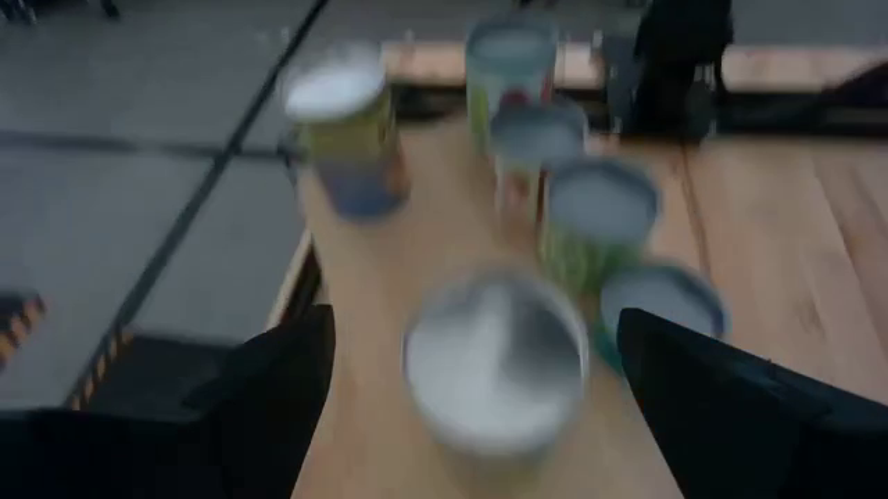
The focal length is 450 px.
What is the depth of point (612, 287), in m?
0.249
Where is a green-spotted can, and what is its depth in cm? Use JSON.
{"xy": [602, 194], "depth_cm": 25.5}
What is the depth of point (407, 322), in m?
0.281
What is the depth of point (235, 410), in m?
0.062
